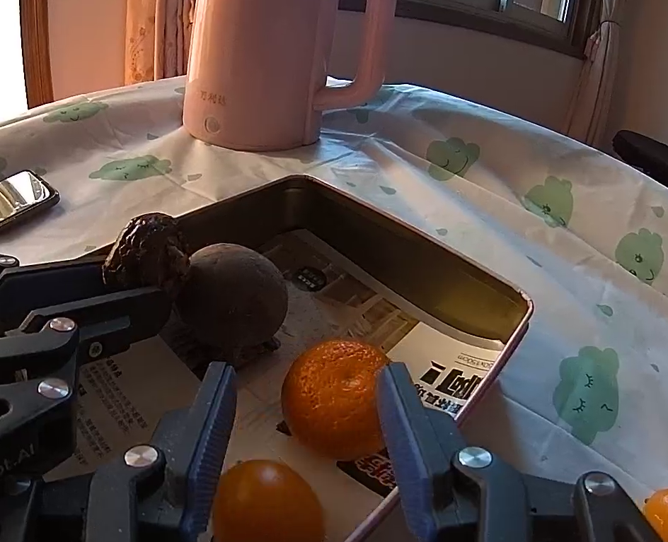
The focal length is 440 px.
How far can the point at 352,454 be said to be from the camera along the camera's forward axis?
0.470ft

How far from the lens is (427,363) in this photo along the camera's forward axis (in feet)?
0.659

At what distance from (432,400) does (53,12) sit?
3.471ft

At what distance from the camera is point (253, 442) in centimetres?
15.6

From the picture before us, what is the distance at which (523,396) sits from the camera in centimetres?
19.3

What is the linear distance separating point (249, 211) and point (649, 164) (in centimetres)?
197.2

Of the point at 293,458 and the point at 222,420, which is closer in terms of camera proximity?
the point at 222,420

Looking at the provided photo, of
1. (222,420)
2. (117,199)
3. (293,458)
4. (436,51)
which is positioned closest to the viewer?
(222,420)

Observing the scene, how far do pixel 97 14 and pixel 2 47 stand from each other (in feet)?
0.826

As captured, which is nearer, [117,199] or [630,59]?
[117,199]

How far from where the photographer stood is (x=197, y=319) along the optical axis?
16.3cm

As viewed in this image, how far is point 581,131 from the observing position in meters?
1.917

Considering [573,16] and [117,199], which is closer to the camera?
[117,199]

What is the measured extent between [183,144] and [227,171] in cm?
7.3

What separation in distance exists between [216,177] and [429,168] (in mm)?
178

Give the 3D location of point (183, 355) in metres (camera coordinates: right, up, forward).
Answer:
(-0.067, -0.038, 0.184)

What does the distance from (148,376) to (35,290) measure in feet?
0.224

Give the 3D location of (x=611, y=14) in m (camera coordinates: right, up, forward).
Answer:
(1.408, 1.250, 1.552)

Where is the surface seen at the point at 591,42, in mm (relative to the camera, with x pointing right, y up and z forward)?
(1336, 1139, 1700)

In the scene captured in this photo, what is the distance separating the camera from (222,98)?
13.83 inches

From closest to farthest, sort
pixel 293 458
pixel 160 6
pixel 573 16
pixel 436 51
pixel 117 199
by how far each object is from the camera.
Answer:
pixel 293 458
pixel 117 199
pixel 160 6
pixel 436 51
pixel 573 16

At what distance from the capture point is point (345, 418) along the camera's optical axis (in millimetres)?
138

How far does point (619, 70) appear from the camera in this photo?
1.836 m
